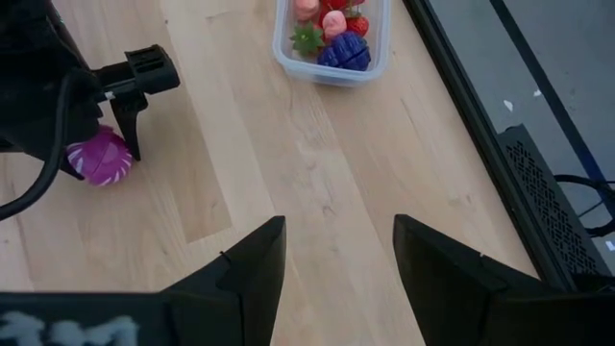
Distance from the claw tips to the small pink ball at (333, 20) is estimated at 299 mm.
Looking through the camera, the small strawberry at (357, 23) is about 365 mm away.
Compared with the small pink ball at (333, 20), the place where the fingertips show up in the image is lower.
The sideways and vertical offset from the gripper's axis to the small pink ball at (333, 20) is 16 mm right and 95 mm up.
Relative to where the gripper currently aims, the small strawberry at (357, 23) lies 46 mm right and 95 mm up.
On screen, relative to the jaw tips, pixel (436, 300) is lower.
